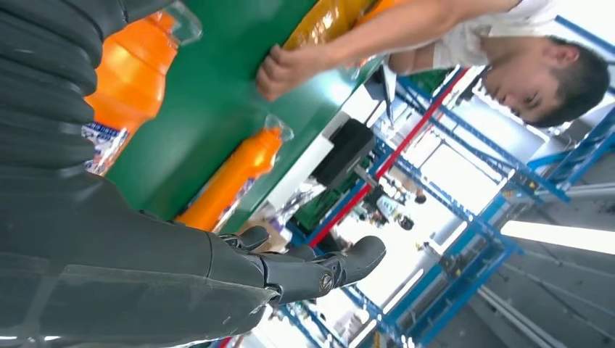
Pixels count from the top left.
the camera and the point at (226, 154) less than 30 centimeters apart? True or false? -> false
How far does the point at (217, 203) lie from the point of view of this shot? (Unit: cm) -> 52.7 centimeters
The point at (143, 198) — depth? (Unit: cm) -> 46.3 centimeters
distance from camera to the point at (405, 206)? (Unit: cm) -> 398.4 centimeters
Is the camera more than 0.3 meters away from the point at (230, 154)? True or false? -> true
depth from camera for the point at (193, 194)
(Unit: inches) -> 22.5 inches
